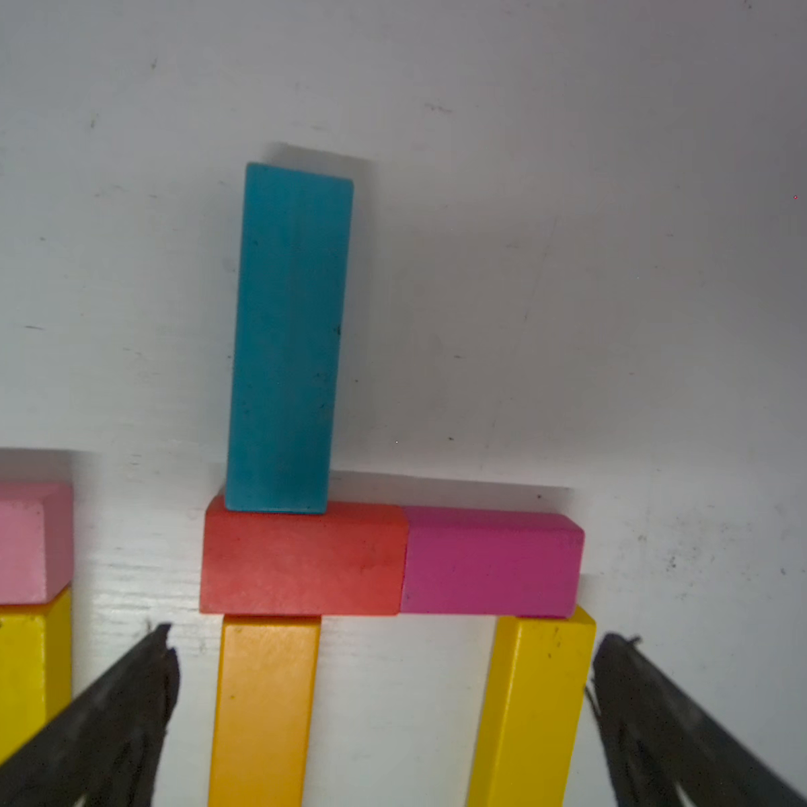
<question>Distance of the short red block at (285, 551) from the gripper fingertips? In cm, please.</question>
<answer>4.6cm</answer>
<question>Distance of the long teal block at (287, 335) from the gripper fingertips? In cm, please.</question>
<answer>7.8cm</answer>
<question>Distance of the amber stem block at (262, 705) from the gripper fingertips? In cm, please.</question>
<answer>6.4cm</answer>
<question>Distance of the short magenta block at (489, 562) from the gripper fingertips? In cm, please.</question>
<answer>6.2cm</answer>
